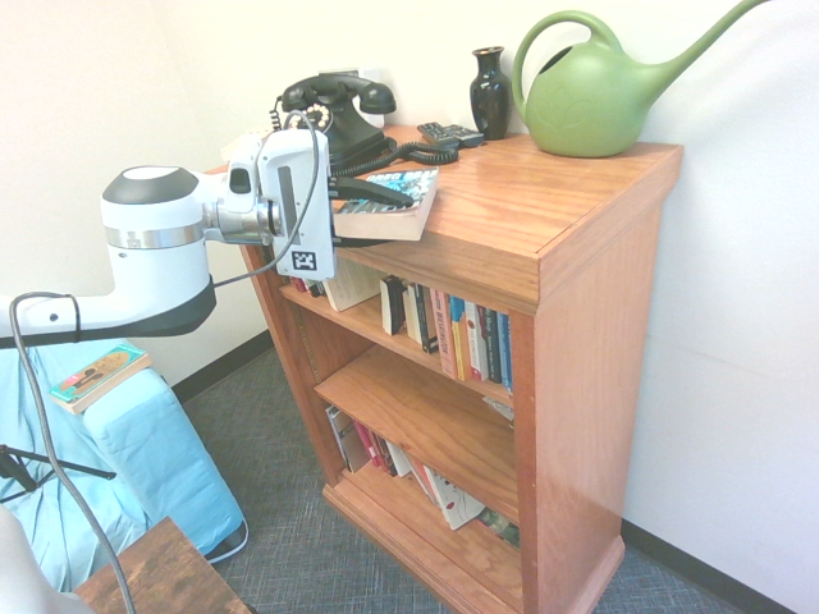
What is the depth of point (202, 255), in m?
0.55
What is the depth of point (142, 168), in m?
0.54
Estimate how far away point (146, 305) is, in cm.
52.9
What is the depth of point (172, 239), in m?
0.52
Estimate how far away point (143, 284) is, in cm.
52.2
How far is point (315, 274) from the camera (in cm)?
67.5
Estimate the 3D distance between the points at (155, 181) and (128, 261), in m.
0.09
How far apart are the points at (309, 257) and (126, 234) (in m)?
0.22
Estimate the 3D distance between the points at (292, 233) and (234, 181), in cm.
9.8
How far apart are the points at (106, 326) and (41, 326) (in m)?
0.06
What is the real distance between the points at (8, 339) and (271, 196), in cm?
29.0
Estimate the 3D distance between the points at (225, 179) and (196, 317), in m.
0.17
